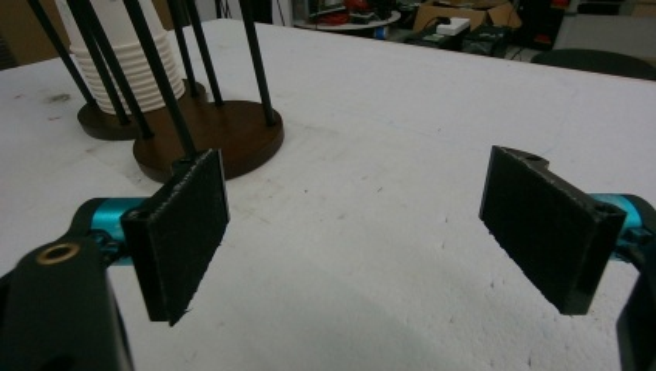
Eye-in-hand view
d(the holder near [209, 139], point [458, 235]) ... 17cm.
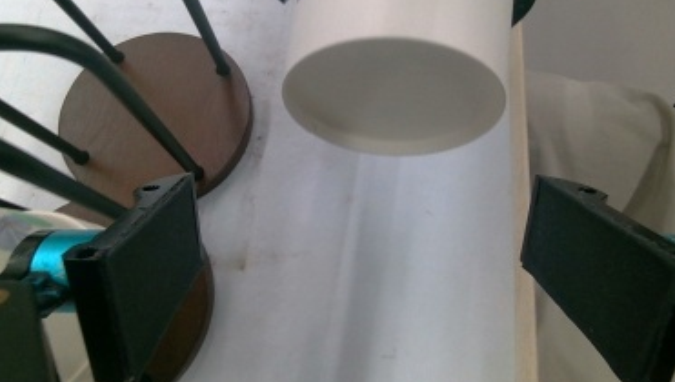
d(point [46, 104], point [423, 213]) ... 23cm.
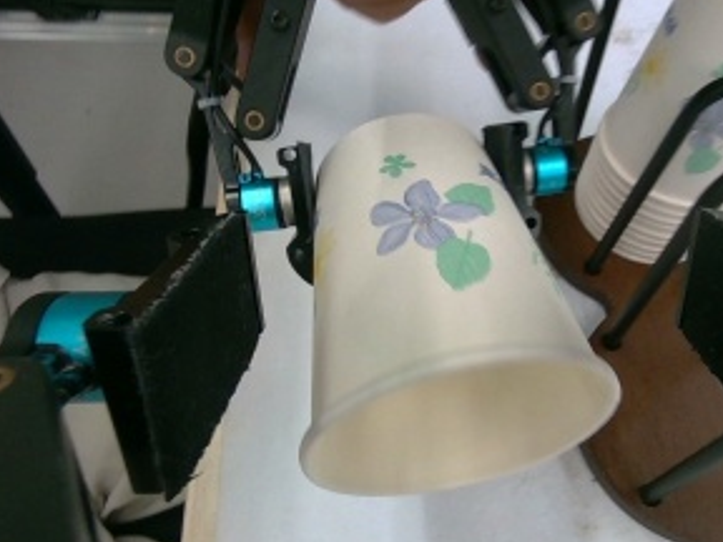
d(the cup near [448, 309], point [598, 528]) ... 16cm.
